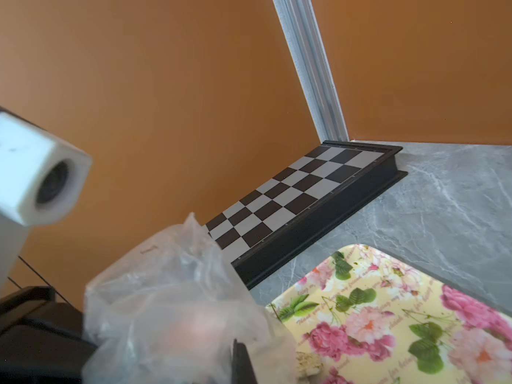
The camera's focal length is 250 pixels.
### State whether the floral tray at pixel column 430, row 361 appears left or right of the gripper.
Right.

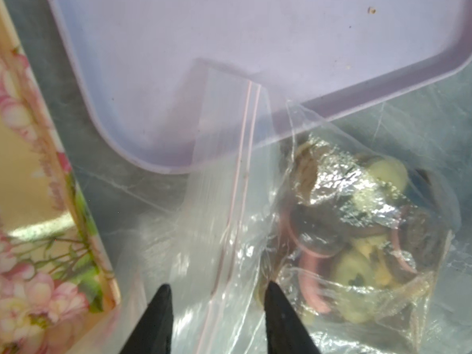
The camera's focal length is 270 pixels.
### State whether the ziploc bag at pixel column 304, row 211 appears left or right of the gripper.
Right.

